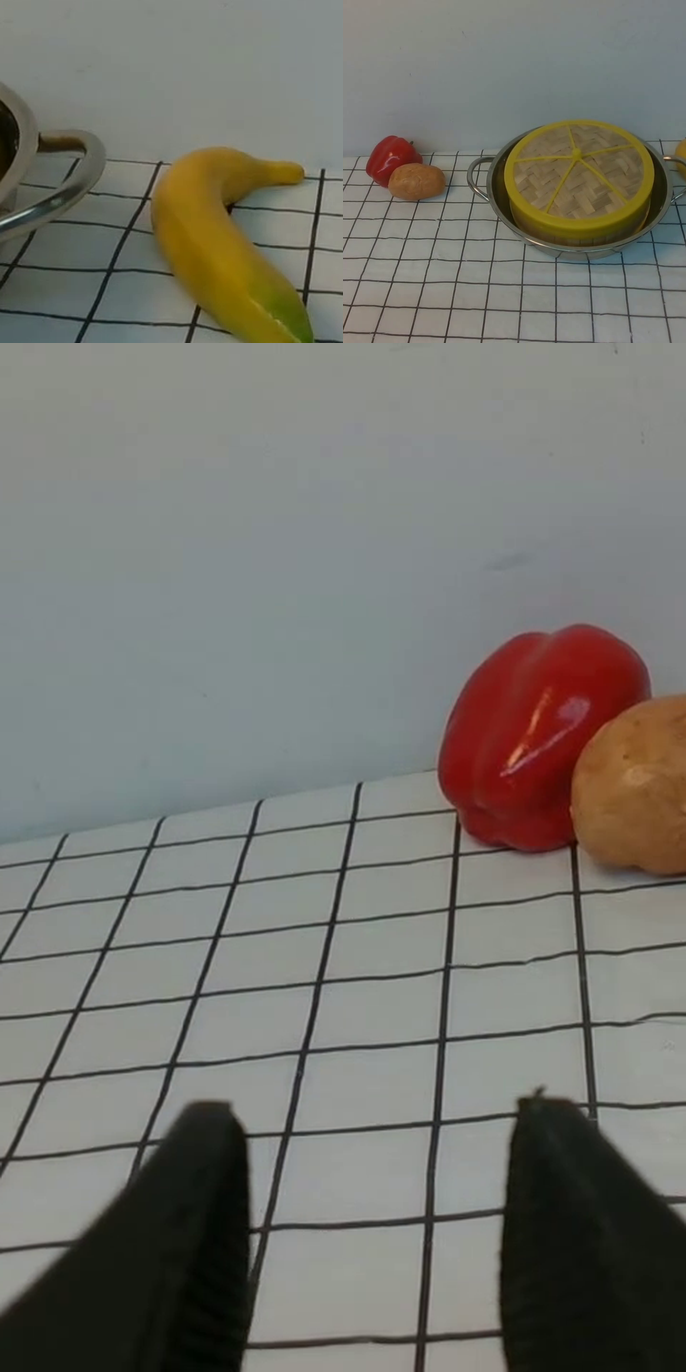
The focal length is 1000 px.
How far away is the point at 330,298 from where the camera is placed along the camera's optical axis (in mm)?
464

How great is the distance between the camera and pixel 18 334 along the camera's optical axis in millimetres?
446

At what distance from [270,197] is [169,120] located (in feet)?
0.260

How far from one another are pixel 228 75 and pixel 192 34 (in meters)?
0.031

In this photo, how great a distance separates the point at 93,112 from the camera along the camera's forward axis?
1.959 ft

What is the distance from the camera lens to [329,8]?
550mm

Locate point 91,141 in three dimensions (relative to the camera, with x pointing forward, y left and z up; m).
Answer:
(0.432, 0.033, 0.012)

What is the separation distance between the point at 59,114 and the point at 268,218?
145 mm

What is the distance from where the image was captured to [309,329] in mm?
414

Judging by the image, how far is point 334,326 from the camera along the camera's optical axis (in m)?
0.444

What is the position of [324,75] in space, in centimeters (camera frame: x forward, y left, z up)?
(56.7, -8.6, 5.4)

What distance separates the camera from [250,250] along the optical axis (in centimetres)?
45.0

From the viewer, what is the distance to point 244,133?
58.9 cm

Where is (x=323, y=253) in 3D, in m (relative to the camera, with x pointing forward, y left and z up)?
(0.500, -0.076, -0.041)

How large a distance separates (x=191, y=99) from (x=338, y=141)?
0.290ft

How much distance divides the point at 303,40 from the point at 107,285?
0.183 meters

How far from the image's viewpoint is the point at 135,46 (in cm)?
57.6

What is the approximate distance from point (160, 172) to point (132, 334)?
0.163 meters
